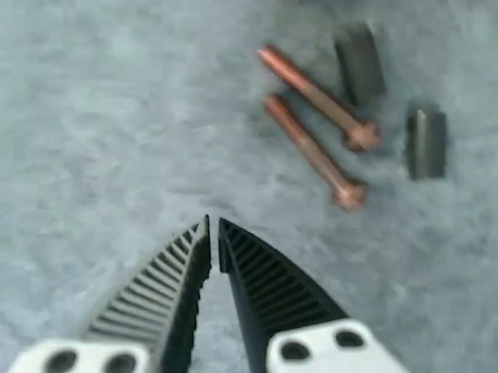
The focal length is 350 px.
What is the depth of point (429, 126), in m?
0.175
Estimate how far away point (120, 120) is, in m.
0.186
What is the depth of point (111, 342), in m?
0.076
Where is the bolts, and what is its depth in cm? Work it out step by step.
Location: (311, 151)
Edge pixels: (264, 102), (360, 204)
Size in the image = √((360 - 264)² + (204 - 102)²) = 140 px
Actual size ≈ 7.4 cm
Depth = focal length · actual size / size in the image = 350 · 7.4 / 140 = 18.5 cm
